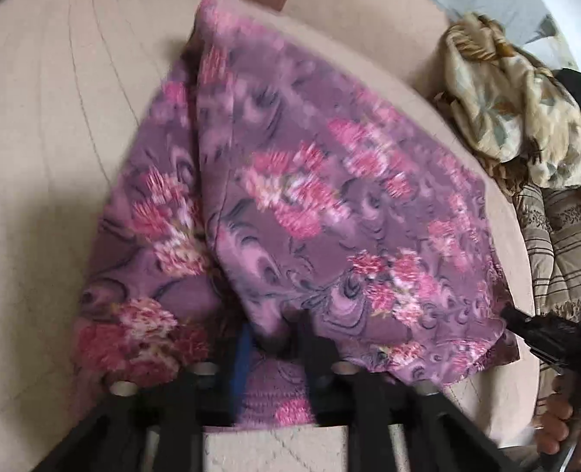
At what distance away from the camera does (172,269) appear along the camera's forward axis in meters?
0.121

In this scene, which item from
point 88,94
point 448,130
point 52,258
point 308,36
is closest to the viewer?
point 52,258

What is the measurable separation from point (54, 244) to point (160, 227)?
0.071 metres

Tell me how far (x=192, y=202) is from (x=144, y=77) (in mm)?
145

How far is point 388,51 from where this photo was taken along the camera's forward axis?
0.404 meters

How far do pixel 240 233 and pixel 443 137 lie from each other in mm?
450

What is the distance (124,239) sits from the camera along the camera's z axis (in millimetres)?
117

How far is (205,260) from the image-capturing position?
13.0 centimetres

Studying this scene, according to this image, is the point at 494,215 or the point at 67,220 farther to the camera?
the point at 494,215

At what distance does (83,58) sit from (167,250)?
0.753ft

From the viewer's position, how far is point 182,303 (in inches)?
4.68

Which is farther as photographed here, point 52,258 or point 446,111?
point 446,111

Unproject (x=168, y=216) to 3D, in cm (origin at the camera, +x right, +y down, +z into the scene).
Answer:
(-6.3, -1.0, 12.9)

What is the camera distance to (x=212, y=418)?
0.189 feet

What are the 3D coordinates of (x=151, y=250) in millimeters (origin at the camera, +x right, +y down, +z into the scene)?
(-68, 7, 119)

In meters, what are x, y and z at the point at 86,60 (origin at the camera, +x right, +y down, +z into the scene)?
(-0.190, -0.172, 0.155)

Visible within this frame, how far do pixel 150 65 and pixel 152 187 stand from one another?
0.150 meters

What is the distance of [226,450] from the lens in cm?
10.9

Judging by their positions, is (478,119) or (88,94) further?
(478,119)

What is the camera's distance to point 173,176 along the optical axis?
0.136m

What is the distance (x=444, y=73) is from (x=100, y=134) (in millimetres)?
600

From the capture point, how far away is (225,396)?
6.2 cm

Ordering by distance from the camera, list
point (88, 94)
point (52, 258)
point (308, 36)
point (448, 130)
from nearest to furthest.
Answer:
point (52, 258), point (88, 94), point (308, 36), point (448, 130)
